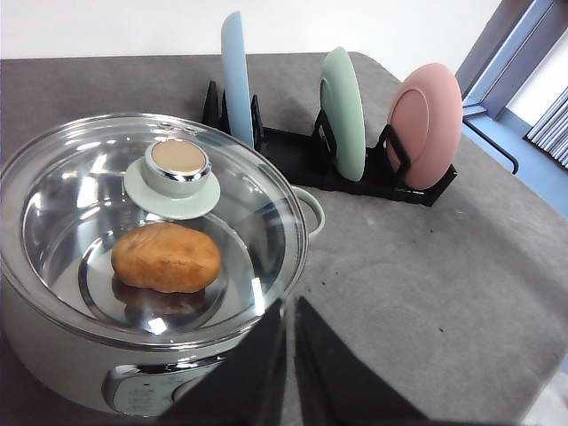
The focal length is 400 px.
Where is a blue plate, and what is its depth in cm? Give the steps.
Position in the image: (235, 74)
Edges: (223, 82), (247, 79)
Size in pixels = sqrt((247 - 223)^2 + (82 - 79)^2) = 24 px
True size ≈ 3.0 cm
Depth = focal length * true size / size in pixels = 400 * 3.0 / 24 = 50.0 cm
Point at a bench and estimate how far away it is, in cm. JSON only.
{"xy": [426, 294], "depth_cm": 56.2}
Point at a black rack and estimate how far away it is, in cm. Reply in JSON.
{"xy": [302, 155], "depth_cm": 68.4}
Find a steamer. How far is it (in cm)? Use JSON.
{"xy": [53, 356], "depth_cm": 27.4}
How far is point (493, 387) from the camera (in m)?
0.489
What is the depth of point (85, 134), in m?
0.359
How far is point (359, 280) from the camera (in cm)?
53.9
